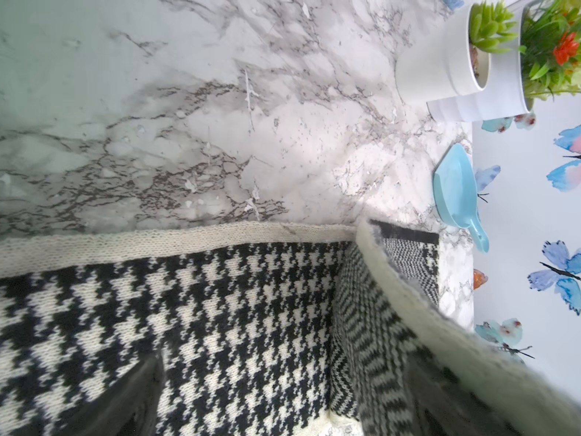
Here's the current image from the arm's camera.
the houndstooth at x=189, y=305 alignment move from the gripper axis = Left: 63 mm, then down: 40 mm.
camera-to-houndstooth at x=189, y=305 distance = 177 mm.
